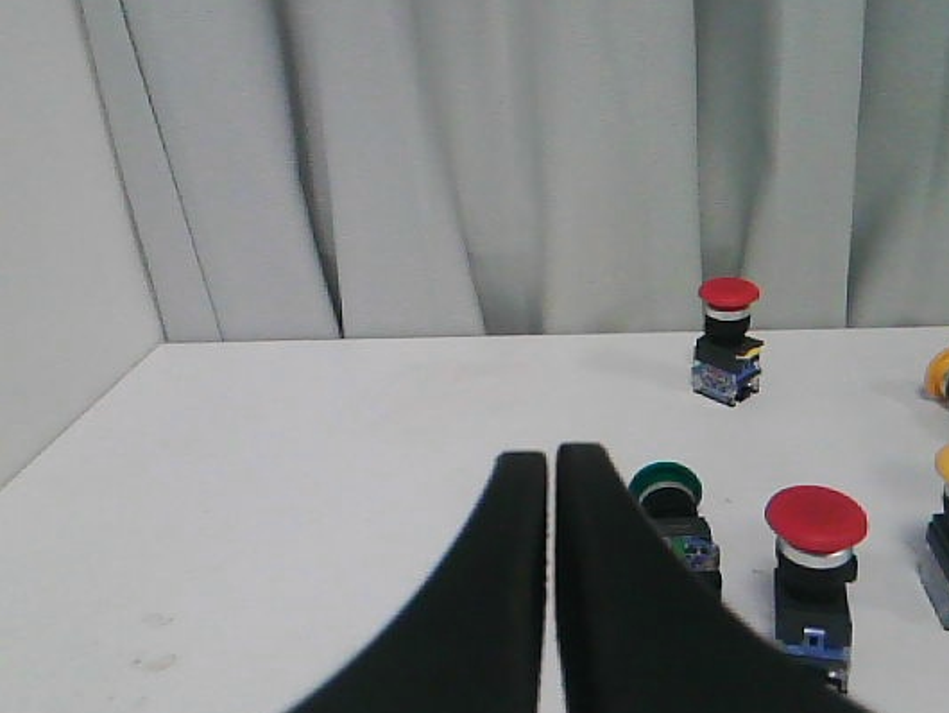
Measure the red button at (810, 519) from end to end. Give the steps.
Real size ≈ 3.9 cm
Opposite edges: (767, 519), (865, 519)
Size in pixels = 865 − 767 = 98 px
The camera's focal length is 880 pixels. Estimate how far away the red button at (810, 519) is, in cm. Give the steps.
Depth = focal length × real size / size in pixels = 880 × 3.9 / 98 = 35.0 cm
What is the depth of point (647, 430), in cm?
54.5
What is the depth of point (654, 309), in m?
0.676
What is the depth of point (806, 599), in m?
0.364
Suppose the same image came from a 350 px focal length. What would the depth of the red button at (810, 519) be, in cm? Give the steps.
Depth = focal length × real size / size in pixels = 350 × 3.9 / 98 = 13.9 cm
